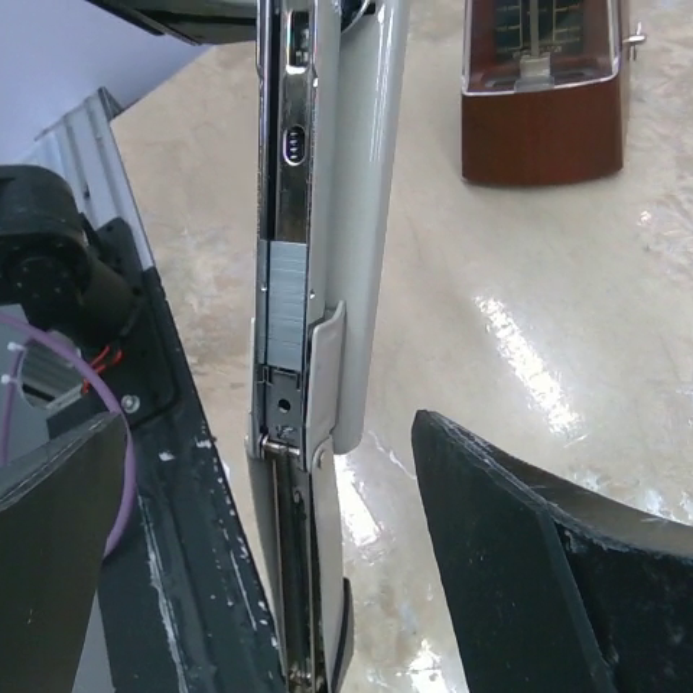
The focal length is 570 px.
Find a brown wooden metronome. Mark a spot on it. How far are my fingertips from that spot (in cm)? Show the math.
Where the fingertips would meet: pixel (265, 423), depth ≈ 14.9 cm
Brown wooden metronome: pixel (546, 61), depth ≈ 29.5 cm
Forward = object depth - fingertip depth = 29.5 - 14.9 = 14.6 cm
Right of the fingertips ≈ 14.6 cm
Down from the fingertips ≈ -17.2 cm
Straight-line distance = sqrt(forward^2 + right^2 + down^2) = sqrt(14.6^2 + 14.6^2 + (-17.2)^2) = 26.9 cm
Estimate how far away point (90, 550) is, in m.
0.12
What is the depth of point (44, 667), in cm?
9.7
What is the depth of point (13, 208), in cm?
34.0
